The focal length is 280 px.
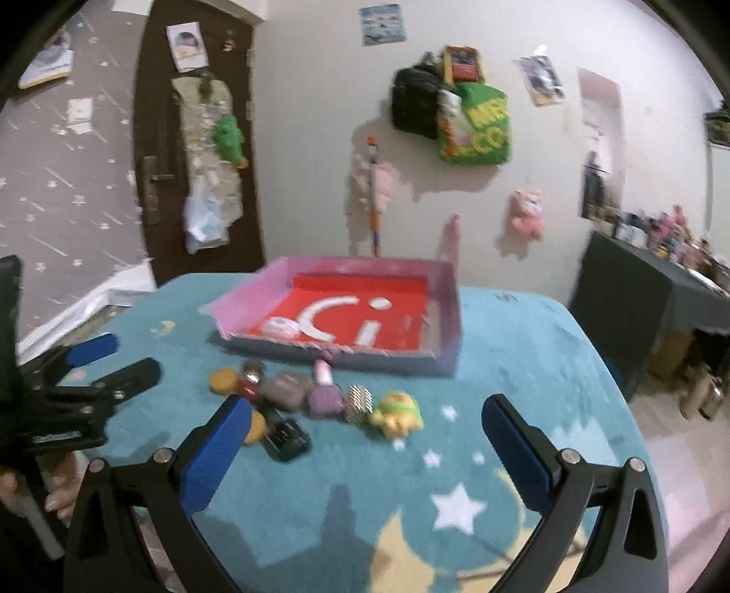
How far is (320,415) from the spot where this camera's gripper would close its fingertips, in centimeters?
14.9

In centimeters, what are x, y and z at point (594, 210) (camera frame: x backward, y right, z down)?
(-103.0, 121.2, -56.5)

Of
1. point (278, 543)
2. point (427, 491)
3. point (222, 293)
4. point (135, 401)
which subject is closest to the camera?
point (278, 543)

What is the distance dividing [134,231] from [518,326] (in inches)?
41.13

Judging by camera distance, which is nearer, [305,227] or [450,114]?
[450,114]

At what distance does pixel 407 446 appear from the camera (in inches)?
9.08

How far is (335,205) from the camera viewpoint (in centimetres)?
135.1

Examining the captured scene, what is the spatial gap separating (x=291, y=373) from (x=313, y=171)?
4.208ft

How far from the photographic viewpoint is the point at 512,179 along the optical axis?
1.091 m

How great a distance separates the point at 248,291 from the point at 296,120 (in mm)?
1227

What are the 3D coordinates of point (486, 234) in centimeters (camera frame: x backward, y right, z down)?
(-125.6, 60.1, -41.0)

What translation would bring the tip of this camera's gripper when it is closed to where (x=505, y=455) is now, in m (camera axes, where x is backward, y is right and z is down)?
(0.047, 0.049, 0.014)

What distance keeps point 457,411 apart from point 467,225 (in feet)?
3.955

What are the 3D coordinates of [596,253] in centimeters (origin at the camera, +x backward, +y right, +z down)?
(-103.1, 116.5, -32.0)

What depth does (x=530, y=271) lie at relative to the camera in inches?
50.61

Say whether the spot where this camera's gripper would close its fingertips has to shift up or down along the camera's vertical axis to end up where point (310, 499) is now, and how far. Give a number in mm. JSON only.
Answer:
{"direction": "down", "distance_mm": 110}

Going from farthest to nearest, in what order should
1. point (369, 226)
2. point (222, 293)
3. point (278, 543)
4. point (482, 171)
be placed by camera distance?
point (369, 226), point (482, 171), point (222, 293), point (278, 543)

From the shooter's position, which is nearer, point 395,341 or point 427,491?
point 427,491

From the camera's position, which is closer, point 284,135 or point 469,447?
point 469,447

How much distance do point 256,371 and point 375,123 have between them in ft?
4.196

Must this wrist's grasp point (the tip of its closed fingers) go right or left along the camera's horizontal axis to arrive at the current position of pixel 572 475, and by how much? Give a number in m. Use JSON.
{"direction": "right", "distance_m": 0.055}

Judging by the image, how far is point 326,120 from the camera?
112.8 centimetres

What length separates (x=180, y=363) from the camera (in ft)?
1.113

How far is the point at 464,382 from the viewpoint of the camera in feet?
0.983

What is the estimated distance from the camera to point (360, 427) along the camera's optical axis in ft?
0.832

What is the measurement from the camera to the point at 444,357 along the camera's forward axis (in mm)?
287

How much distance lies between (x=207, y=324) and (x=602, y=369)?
63.1 cm
